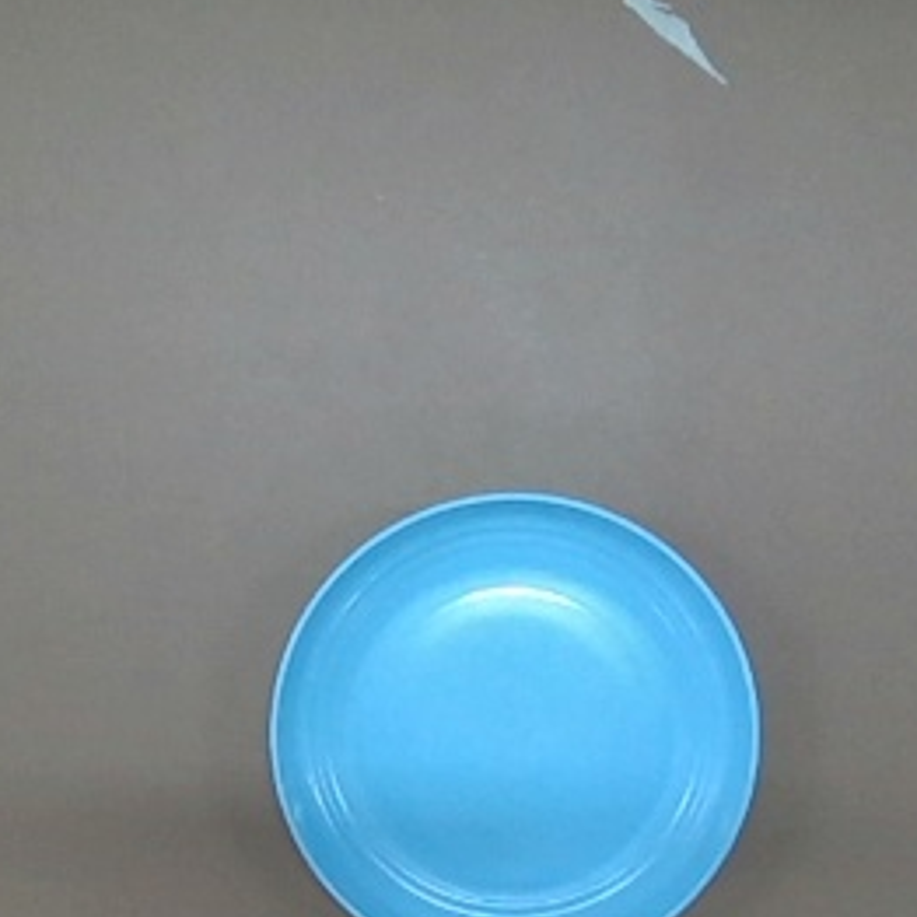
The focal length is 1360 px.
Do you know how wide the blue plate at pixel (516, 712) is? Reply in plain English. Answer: The width across the blue plate at pixel (516, 712) works out to 195 mm.
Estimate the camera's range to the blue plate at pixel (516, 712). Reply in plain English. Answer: Looking through the camera, the blue plate at pixel (516, 712) is about 565 mm away.
